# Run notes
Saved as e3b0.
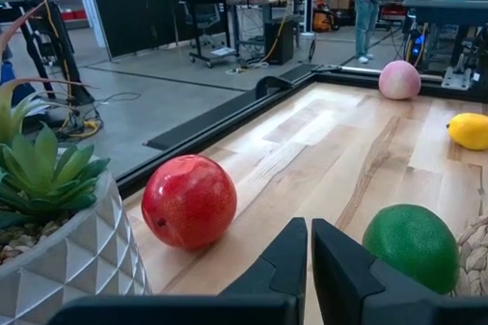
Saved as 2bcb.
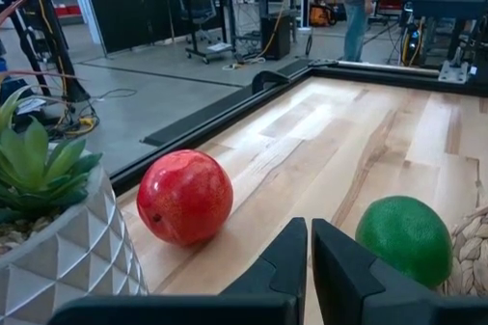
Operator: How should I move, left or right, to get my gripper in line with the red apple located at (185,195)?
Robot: left
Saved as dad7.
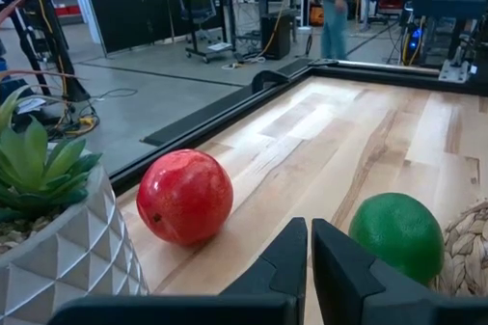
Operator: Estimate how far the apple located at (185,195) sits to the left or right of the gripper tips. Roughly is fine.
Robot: 9 centimetres to the left
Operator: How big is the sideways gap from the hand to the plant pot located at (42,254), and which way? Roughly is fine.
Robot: 12 centimetres to the left
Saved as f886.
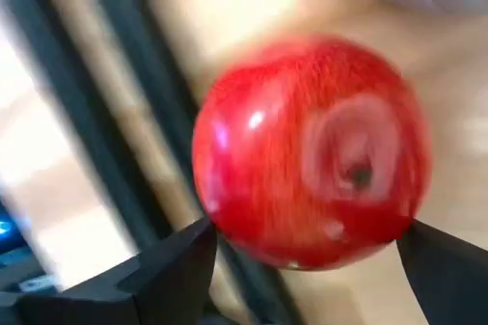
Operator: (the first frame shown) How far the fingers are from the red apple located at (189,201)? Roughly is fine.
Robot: 16 centimetres
